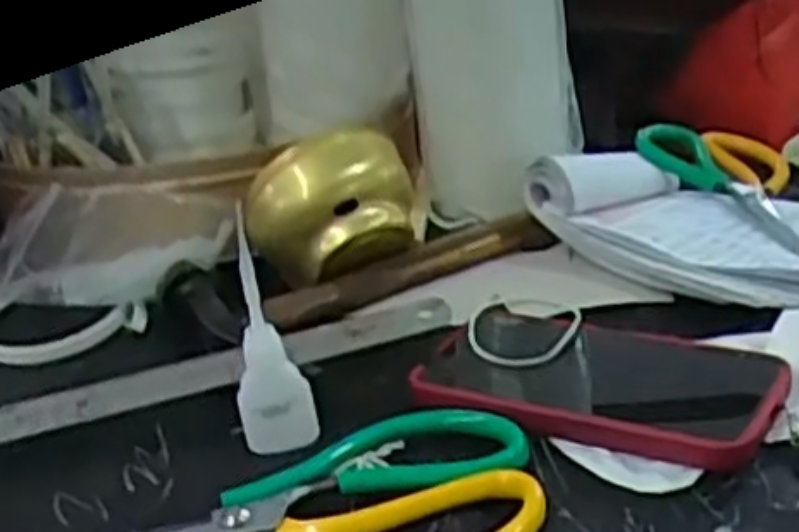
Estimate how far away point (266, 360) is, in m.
0.460
